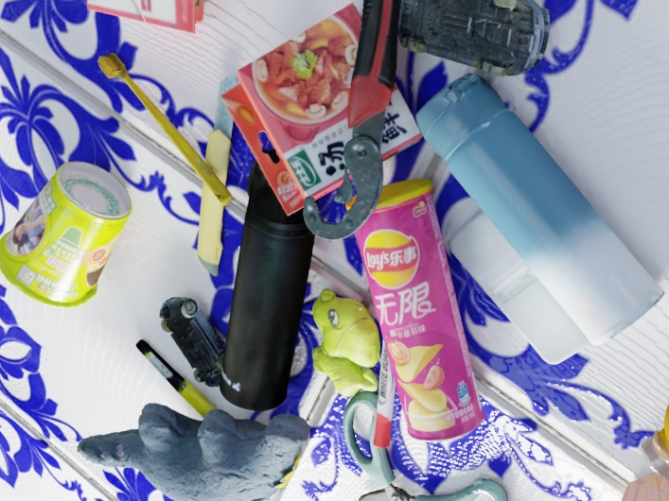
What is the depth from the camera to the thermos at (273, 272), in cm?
80.9
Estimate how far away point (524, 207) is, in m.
0.602
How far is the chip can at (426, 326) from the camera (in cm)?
72.3
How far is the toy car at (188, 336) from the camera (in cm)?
90.4
